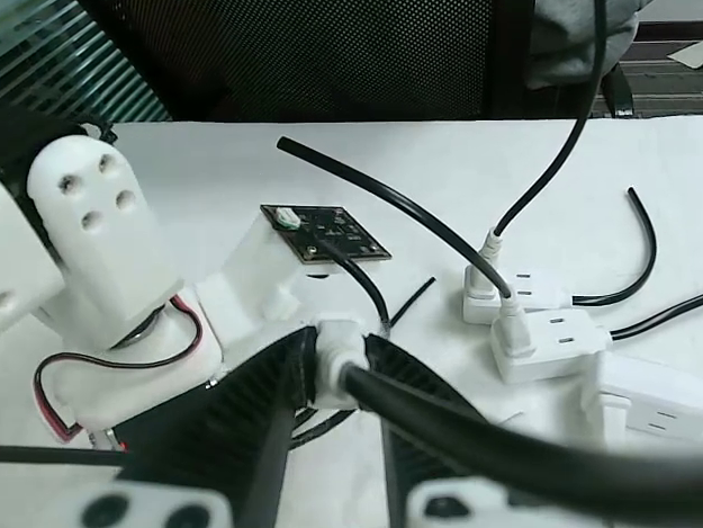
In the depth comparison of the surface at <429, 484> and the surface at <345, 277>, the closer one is the surface at <429, 484>.
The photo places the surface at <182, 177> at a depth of 40 centimeters.
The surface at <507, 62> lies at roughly 46 centimeters from the camera.
